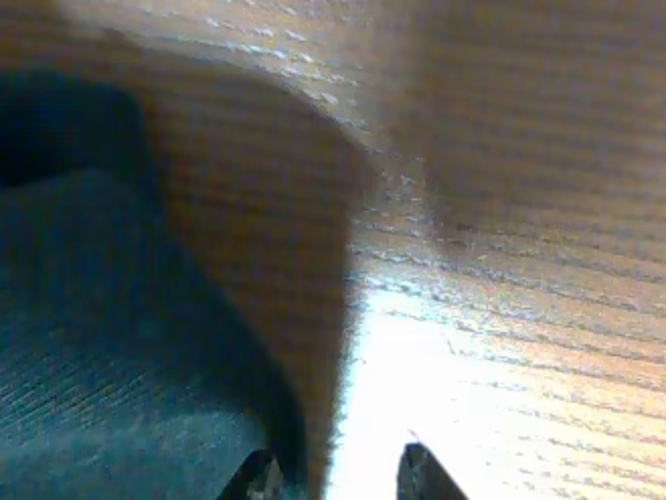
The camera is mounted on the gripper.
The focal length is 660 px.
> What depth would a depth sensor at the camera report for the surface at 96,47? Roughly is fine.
123 millimetres or so.
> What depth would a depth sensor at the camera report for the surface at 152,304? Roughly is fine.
91 millimetres or so.
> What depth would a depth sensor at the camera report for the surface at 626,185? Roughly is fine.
120 millimetres or so.
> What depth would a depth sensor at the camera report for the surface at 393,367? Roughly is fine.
133 millimetres or so.
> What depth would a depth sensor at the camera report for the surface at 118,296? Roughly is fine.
88 millimetres or so.
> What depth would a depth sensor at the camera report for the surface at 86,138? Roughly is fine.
118 millimetres or so.
